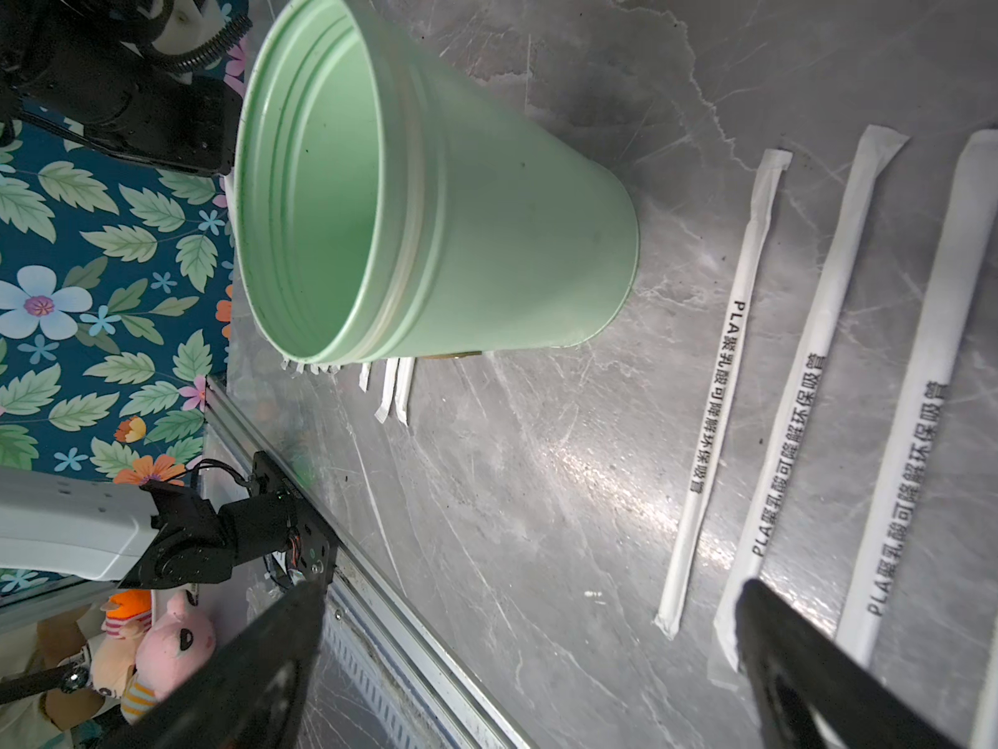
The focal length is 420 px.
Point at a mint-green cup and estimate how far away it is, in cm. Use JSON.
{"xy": [433, 232], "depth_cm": 12.0}
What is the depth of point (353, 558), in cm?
42.3
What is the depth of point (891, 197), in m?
0.162
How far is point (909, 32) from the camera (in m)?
0.157
